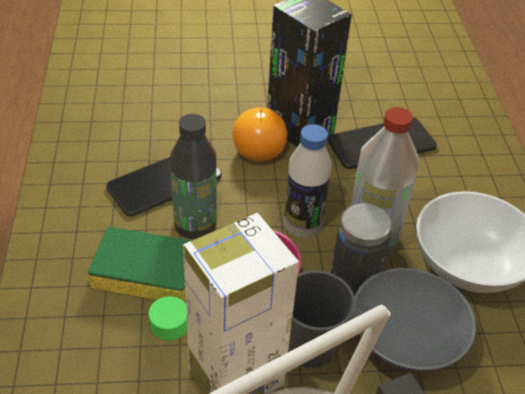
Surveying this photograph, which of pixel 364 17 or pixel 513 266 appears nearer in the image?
pixel 513 266

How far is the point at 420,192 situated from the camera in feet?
3.31

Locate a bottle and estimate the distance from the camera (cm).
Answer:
(308,183), 87.5 cm

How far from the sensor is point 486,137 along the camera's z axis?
1097 millimetres

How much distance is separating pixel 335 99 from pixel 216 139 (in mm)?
178

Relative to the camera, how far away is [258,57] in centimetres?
121.6

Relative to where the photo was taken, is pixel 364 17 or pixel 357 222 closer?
pixel 357 222

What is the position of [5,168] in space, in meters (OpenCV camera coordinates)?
(-0.761, -0.084, 2.203)

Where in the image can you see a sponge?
[139,264]

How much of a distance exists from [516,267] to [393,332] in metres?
0.18

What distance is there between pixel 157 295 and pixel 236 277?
251 millimetres

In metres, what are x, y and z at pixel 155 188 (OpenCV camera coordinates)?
(-0.141, -0.011, 0.981)

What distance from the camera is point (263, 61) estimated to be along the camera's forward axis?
120.9 centimetres

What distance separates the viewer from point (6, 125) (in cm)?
233.8

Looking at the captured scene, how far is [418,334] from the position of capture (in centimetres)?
84.1

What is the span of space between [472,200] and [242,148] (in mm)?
307

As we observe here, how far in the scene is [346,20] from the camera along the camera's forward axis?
95.0cm

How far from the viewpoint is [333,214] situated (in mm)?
973

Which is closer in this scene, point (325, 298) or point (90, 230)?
point (325, 298)
